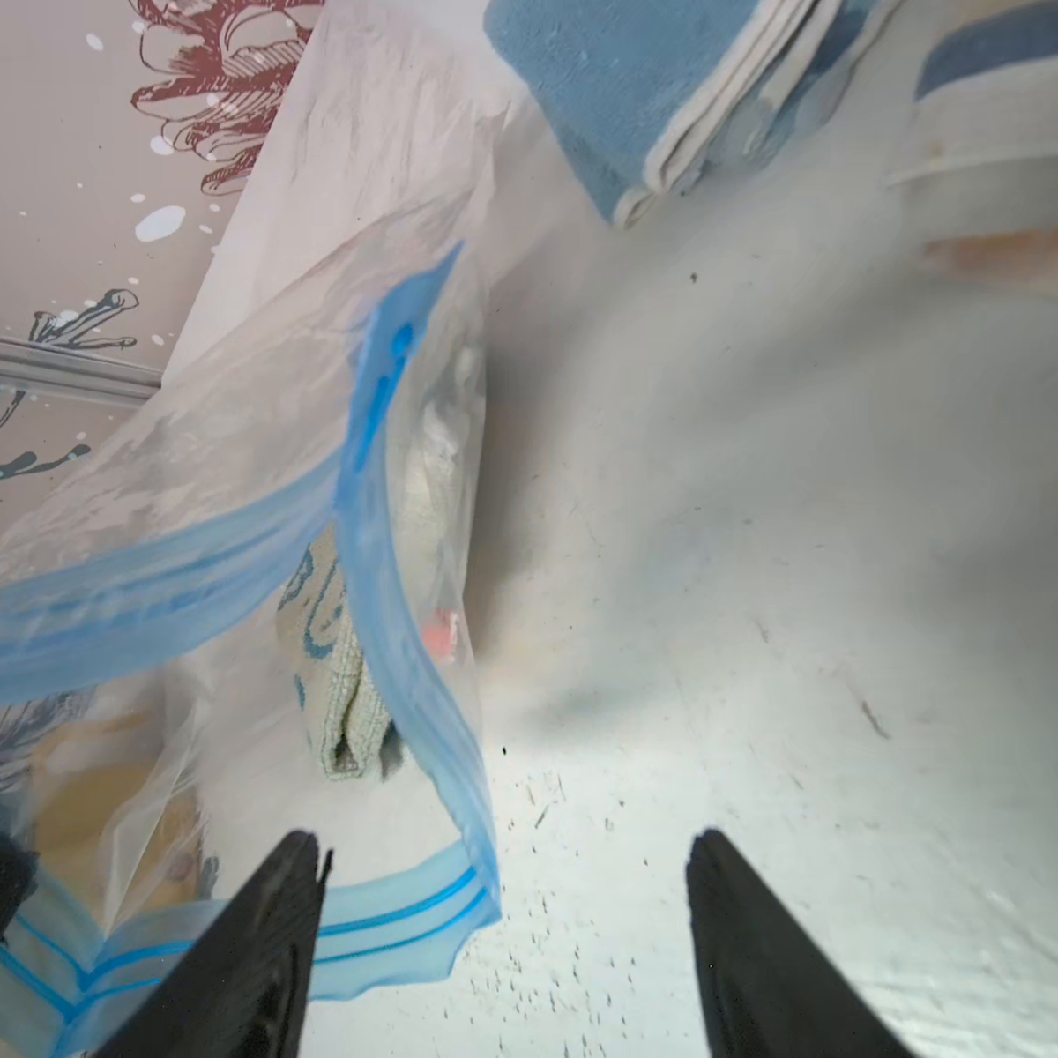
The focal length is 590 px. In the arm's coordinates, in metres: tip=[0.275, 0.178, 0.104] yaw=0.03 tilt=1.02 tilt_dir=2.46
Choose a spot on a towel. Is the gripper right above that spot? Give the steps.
Towel: pixel (639, 75)
Going straight down, the gripper lands at: (788, 765)
Error right in the picture ~ -0.017 m
Error up in the picture ~ 0.178 m
Picture right, in the arm's axes = (cos(yaw), sin(yaw)) = (cos(0.03), sin(0.03)) = (1.000, 0.030)
Picture up, in the arm's axes = (-sin(yaw), cos(yaw)) = (-0.030, 1.000)
Move = error right * picture right + error up * picture up = -0.017 * (1.000, 0.030) + 0.178 * (-0.030, 1.000) = (-0.022, 0.177) m
Target = tip + move = (0.275, 0.178) + (-0.022, 0.177) = (0.253, 0.355) m
Length of the move = sqrt((-0.022)**2 + 0.177**2) = 0.178 m
Lined up (within 0.02 m)? 0.178 >= 0.02, so no
